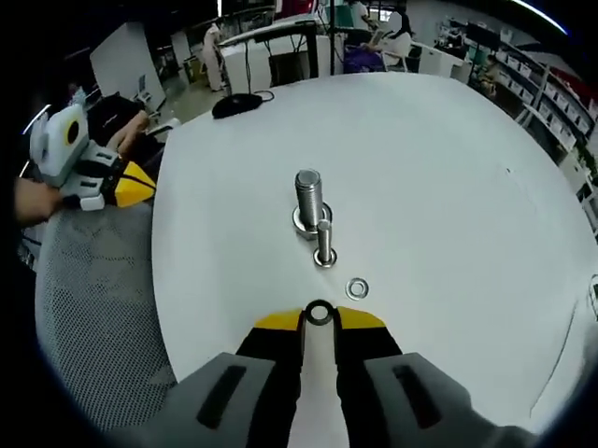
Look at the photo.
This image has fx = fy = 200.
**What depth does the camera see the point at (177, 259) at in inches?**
7.2 inches

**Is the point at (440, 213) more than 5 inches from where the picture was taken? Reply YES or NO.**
YES

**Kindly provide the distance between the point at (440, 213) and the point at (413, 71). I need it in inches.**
144.0 inches

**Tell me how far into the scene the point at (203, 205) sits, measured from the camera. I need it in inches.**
8.7 inches

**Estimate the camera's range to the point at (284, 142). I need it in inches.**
10.8 inches

